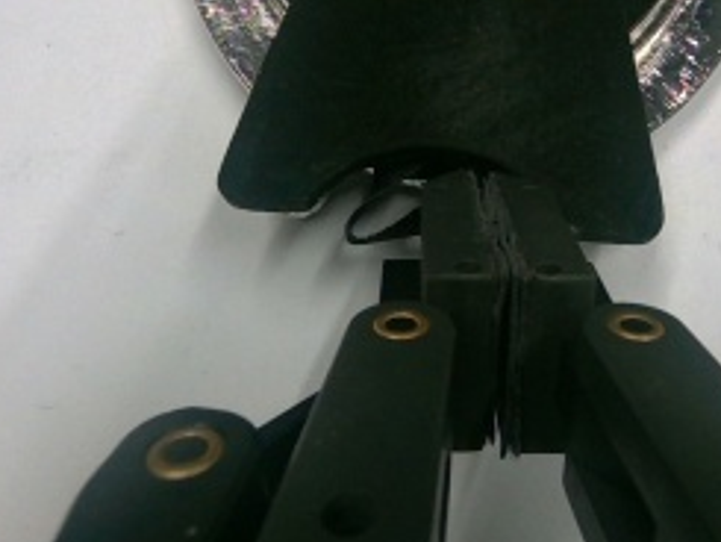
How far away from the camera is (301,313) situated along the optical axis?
110 mm

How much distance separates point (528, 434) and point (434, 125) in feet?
0.16

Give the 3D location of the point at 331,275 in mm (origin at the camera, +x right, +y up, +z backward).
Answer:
(-5, -1, -112)

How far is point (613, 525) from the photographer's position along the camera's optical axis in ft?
0.21

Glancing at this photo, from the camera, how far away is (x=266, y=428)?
2.63 inches

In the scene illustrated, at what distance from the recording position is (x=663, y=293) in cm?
10.5

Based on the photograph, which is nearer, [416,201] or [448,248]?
[448,248]

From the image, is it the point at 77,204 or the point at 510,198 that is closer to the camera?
the point at 510,198

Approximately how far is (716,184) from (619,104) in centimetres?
2.9

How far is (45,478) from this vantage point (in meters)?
0.10

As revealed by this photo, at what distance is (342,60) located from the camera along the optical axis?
0.343 feet

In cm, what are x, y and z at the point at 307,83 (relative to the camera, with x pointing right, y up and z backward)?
(-0.8, 3.0, -10.4)

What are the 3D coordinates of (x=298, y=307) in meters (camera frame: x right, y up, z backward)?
(-0.010, -0.006, -0.111)

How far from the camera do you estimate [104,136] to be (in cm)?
12.6

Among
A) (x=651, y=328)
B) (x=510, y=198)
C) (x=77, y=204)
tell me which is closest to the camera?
(x=651, y=328)

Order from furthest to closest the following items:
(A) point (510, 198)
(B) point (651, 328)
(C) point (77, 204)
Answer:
(C) point (77, 204), (A) point (510, 198), (B) point (651, 328)

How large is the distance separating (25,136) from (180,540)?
0.328 feet

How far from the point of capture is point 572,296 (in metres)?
0.07

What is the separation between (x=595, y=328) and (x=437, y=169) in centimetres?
4.2

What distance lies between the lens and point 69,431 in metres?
0.11

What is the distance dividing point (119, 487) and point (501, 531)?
6.0 cm

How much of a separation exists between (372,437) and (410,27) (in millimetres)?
73

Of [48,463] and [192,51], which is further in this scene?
[192,51]
